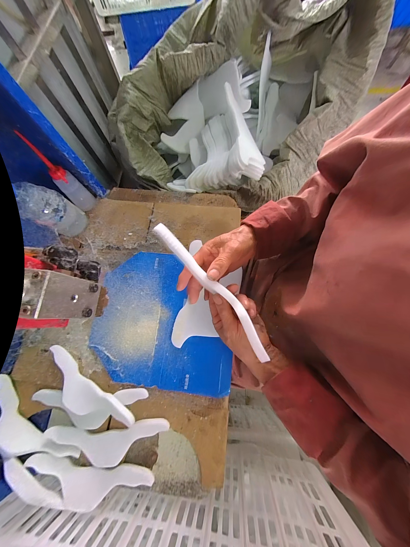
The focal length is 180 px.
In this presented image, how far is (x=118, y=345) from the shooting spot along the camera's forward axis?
0.415 meters

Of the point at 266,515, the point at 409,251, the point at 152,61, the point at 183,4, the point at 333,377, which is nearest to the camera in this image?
the point at 409,251

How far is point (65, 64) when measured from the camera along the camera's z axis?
1.801 feet

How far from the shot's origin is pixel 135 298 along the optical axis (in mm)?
438

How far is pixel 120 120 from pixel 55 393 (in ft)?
2.233

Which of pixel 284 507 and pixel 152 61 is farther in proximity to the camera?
pixel 152 61

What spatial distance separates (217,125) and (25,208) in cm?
54.6

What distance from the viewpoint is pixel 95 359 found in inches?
16.32

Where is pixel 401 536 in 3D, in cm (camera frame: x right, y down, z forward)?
(19.9, 26.7, 18.7)

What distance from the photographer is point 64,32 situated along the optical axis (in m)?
0.509

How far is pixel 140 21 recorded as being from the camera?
1421 millimetres

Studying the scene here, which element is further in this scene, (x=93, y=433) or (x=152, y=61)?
(x=152, y=61)

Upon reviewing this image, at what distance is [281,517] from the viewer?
13.77 inches

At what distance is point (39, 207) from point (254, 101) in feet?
2.685

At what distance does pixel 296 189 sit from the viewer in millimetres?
601

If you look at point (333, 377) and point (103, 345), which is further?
point (103, 345)

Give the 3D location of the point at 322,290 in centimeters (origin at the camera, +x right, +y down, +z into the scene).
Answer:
(14.4, 2.1, 22.5)

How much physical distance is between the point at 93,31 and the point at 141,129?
386 mm

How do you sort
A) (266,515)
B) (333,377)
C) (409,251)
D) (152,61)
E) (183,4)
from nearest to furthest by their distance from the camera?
(409,251) < (333,377) < (266,515) < (152,61) < (183,4)

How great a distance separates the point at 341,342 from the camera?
221 millimetres

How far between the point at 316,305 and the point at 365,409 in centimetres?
10.9

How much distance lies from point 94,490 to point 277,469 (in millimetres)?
460

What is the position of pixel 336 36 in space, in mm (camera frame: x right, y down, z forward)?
(348, -628, 488)
